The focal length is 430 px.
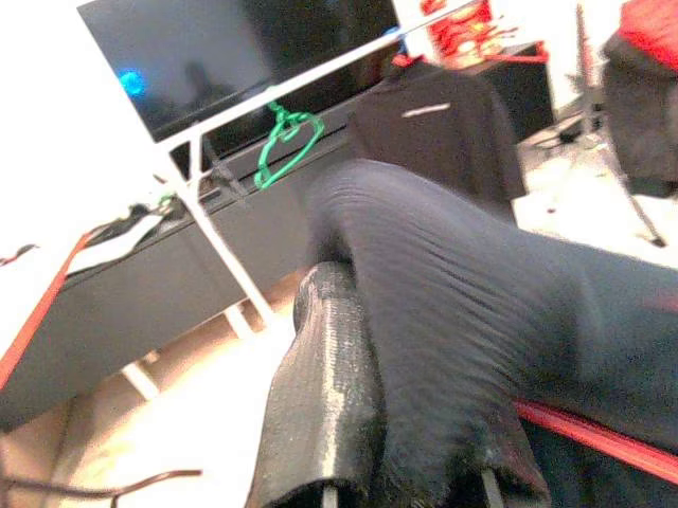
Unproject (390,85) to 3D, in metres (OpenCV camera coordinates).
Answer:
(0.113, -0.391, 0.995)

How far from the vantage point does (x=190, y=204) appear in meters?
0.912

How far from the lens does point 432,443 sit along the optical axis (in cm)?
6.7

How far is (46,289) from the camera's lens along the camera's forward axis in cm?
78.2

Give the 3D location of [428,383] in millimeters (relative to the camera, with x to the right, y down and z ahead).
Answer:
(14, 21, 68)

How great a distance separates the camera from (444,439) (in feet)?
0.219

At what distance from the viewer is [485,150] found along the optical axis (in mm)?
952

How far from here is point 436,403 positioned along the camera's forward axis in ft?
0.222

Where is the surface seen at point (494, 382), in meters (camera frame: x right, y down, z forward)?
(0.025, 0.022, 0.070)

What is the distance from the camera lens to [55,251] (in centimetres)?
92.5

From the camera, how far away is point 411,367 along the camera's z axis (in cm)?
6.7

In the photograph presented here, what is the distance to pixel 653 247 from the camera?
113.5 centimetres
